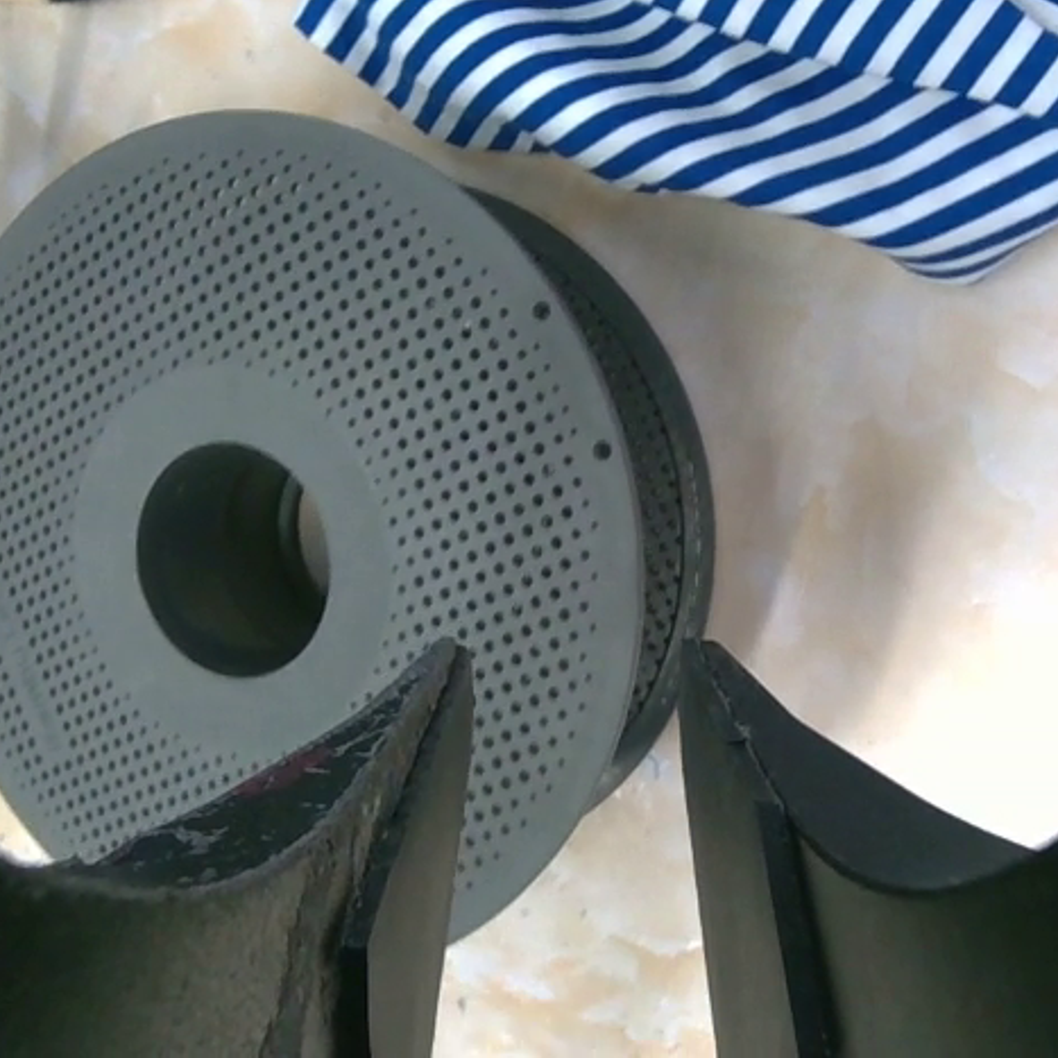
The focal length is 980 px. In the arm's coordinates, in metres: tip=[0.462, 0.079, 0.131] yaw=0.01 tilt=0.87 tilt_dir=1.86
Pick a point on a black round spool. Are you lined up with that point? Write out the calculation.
Black round spool: at (282, 334)
Spot straight below the gripper: (708, 589)
Gap right in the image ≈ -0.084 m
Gap up in the image ≈ 0.059 m
Image right, in the arm's axes = (cos(yaw), sin(yaw)) = (cos(0.01), sin(0.01)) = (1.000, 0.010)
Image up, in the arm's axes = (-sin(yaw), cos(yaw)) = (-0.010, 1.000)
Move = gap right * image right + gap up * image up = -0.084 * (1.000, 0.010) + 0.059 * (-0.010, 1.000) = (-0.085, 0.058) m
Goal = tip + move = (0.462, 0.079) + (-0.085, 0.058) = (0.377, 0.137) m
Length of the move = sqrt((-0.085)^2 + 0.058^2) = 0.103 m
Lined up (within 0.02 m)? 0.103 >= 0.02, so no
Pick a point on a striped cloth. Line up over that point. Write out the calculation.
Striped cloth: at (896, 105)
Spot straight below the gripper: (708, 589)
Gap right in the image ≈ 0.043 m
Gap up in the image ≈ 0.104 m
Image right, in the arm's axes = (cos(yaw), sin(yaw)) = (cos(0.01), sin(0.01)) = (1.000, 0.010)
Image up, in the arm's axes = (-sin(yaw), cos(yaw)) = (-0.010, 1.000)
Move = gap right * image right + gap up * image up = 0.043 * (1.000, 0.010) + 0.104 * (-0.010, 1.000) = (0.042, 0.104) m
Goal = tip + move = (0.462, 0.079) + (0.042, 0.104) = (0.504, 0.183) m
Length of the move = sqrt(0.042^2 + 0.104^2) = 0.112 m
Already lined up (within 0.02 m)? 0.112 >= 0.02, so no
